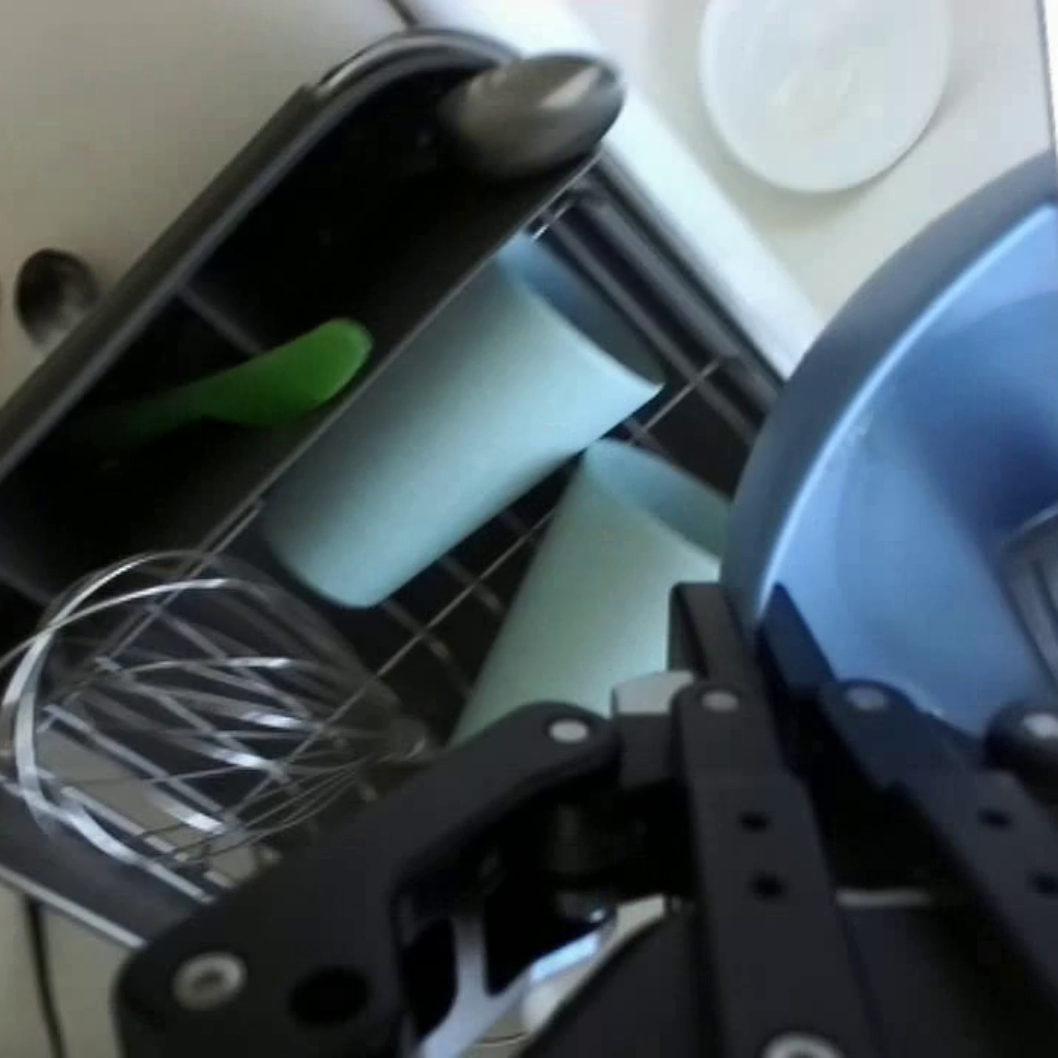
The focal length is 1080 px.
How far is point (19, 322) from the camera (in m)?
0.420
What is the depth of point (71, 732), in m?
0.450
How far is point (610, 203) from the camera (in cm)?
39.4
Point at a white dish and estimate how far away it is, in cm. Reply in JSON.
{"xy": [820, 68], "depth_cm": 57.4}
